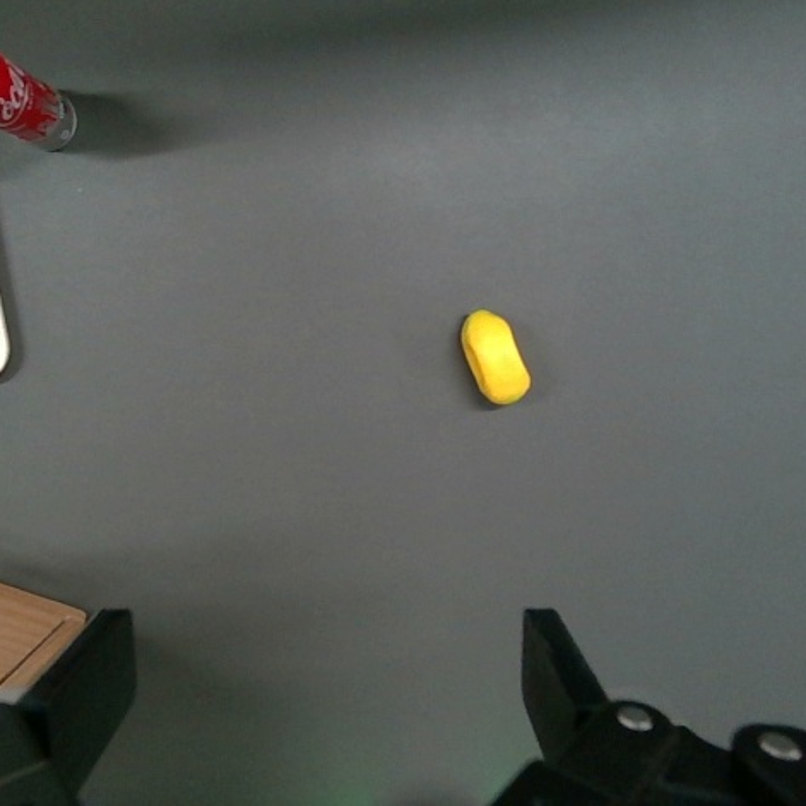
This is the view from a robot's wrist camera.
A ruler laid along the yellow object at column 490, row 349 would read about 3.4 inches.
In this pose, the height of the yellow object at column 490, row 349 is 2.0 inches.
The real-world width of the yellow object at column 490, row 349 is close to 1.6 inches.
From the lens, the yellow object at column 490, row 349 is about 21.9 inches away.
